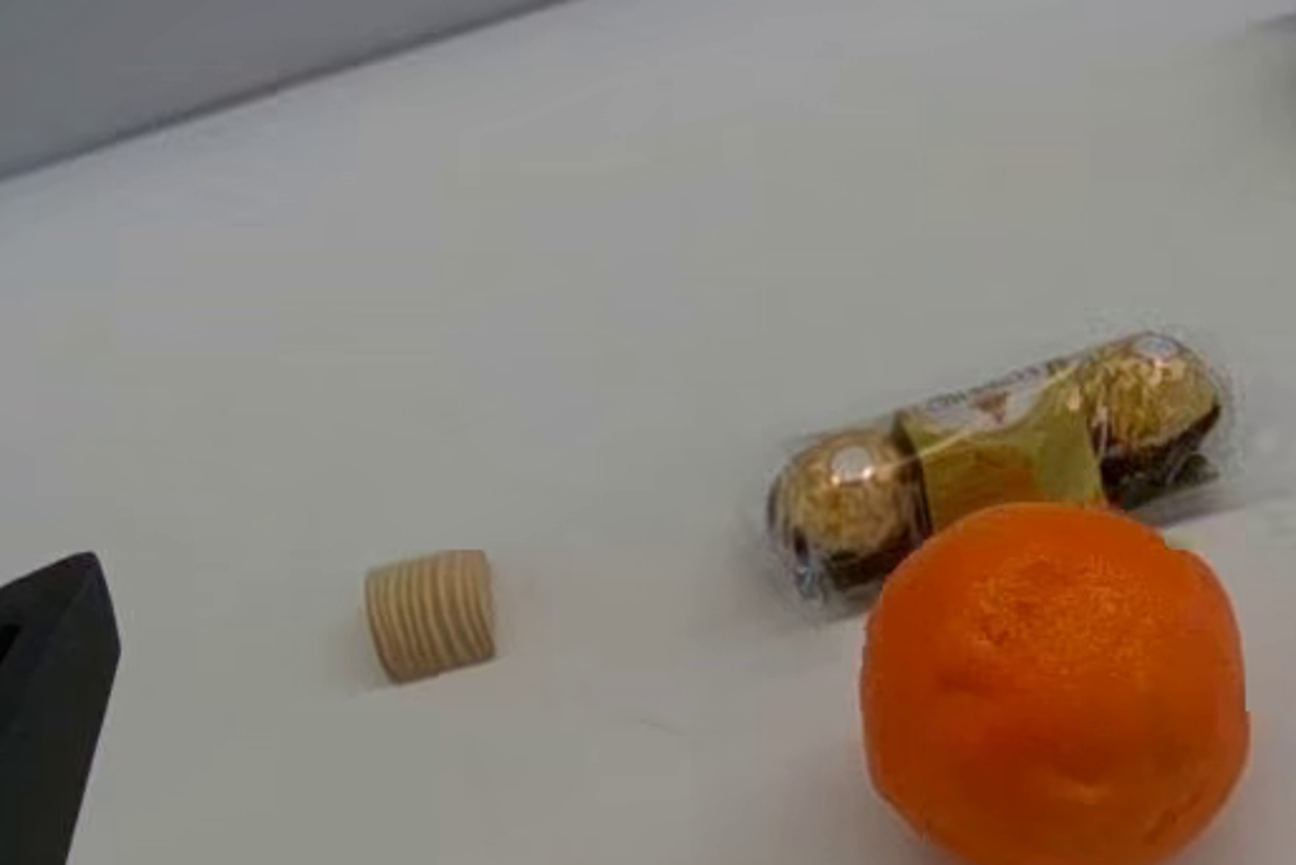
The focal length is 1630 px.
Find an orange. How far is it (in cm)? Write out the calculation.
Position in the image: (1055, 697)
Opposite edges: (864, 716), (1240, 676)
Size in the image = √((1240 − 864)² + (716 − 676)²) = 378 px
True size ≈ 6.9 cm
Distance = focal length × true size ÷ size in the image = 1630 × 6.9 ÷ 378 = 29.8 cm
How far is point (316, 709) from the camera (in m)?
0.427
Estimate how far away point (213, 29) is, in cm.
62.1
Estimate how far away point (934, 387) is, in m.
0.447
